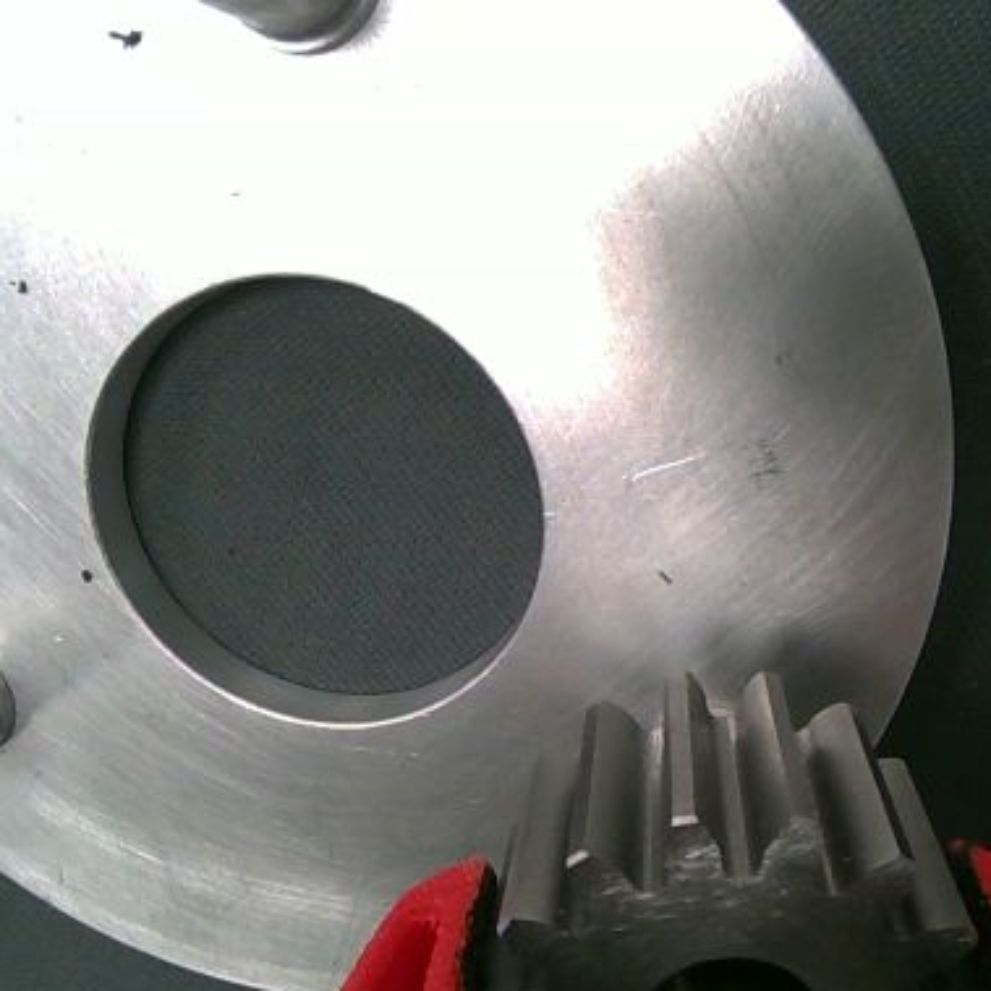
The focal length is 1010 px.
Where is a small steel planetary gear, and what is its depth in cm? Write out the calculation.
Pixel: (736, 929)
Edge pixels: (500, 936), (974, 936)
Size in pixels = 974 - 500 = 474 px
Physical size ≈ 3.6 cm
Distance = focal length * physical size / size in pixels = 1010 * 3.6 / 474 = 7.7 cm
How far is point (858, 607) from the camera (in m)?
0.105
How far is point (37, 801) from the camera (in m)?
0.120
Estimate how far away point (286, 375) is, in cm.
10.4
